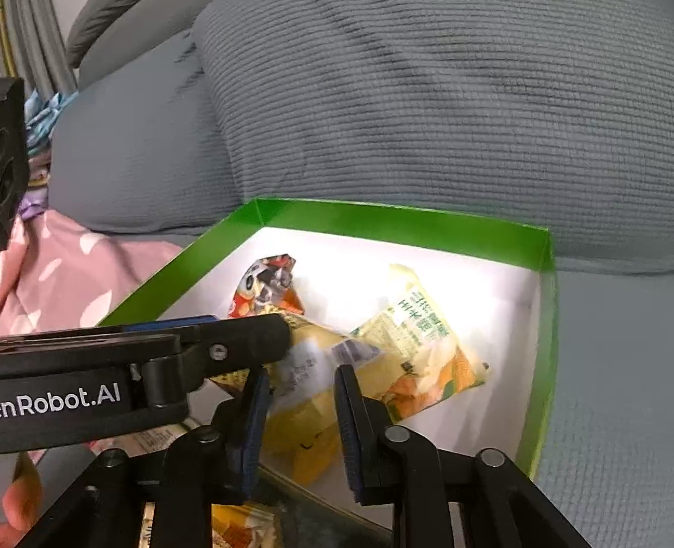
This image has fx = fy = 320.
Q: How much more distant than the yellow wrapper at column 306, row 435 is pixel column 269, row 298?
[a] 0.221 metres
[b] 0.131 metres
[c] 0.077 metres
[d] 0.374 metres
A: [c]
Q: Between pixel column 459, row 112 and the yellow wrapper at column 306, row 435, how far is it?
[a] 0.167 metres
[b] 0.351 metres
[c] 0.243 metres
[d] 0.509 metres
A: [c]
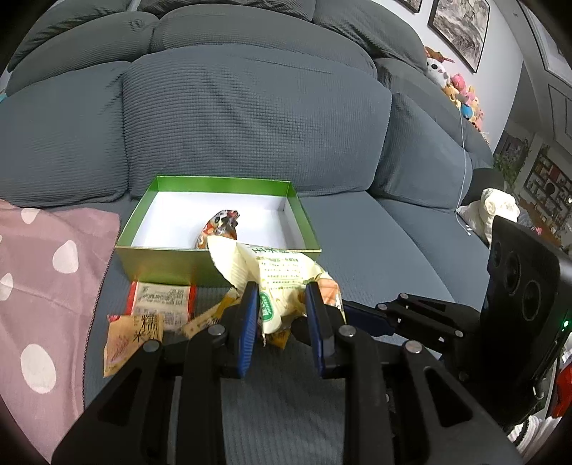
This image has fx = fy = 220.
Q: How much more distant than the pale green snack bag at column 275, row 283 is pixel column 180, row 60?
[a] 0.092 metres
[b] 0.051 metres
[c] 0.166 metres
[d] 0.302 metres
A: [c]
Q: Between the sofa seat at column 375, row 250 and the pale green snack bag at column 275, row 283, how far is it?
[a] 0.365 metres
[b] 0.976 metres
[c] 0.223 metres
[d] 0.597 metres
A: [a]
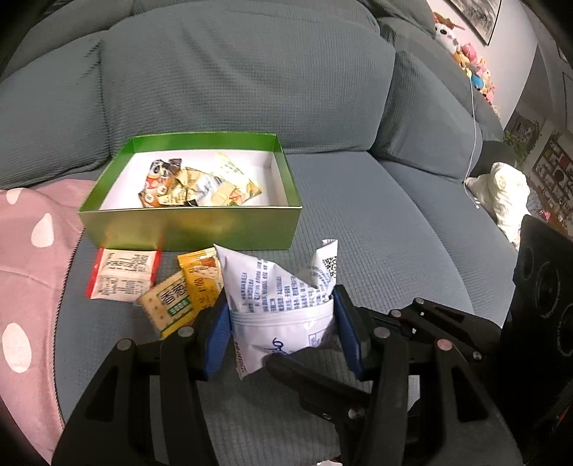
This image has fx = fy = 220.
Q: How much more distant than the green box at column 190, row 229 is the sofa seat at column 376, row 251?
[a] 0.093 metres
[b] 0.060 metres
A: [a]
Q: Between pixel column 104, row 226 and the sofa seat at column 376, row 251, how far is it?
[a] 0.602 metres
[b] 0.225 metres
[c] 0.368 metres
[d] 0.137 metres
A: [c]
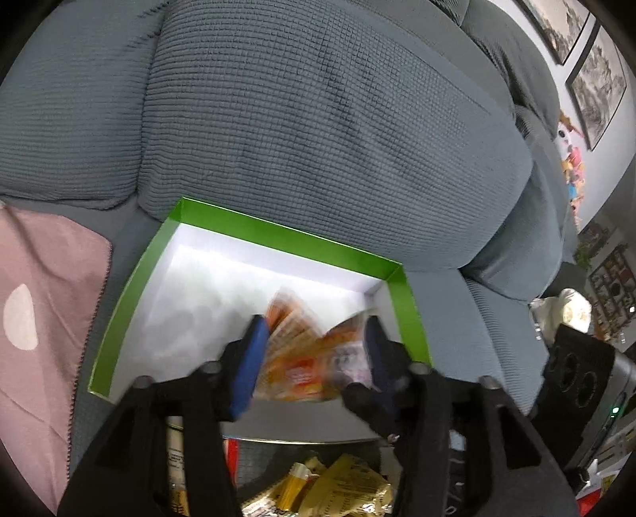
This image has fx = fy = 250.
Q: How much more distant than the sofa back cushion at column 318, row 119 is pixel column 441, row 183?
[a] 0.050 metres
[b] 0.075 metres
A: [b]
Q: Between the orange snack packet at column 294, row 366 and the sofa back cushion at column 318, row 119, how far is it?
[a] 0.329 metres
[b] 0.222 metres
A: [b]
